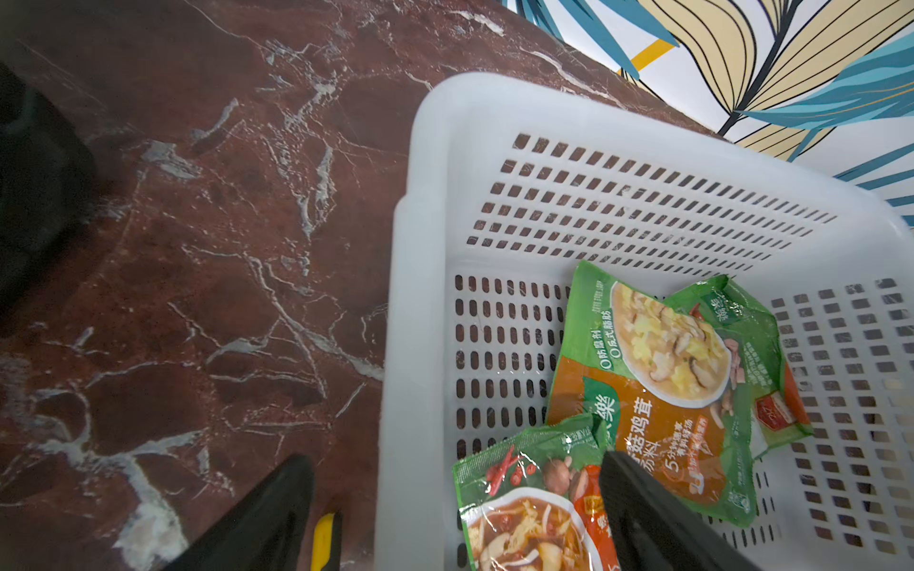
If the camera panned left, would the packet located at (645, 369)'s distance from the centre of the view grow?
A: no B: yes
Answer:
B: yes
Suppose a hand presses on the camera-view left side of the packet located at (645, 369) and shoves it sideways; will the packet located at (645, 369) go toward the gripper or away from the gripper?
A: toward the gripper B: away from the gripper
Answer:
B: away from the gripper
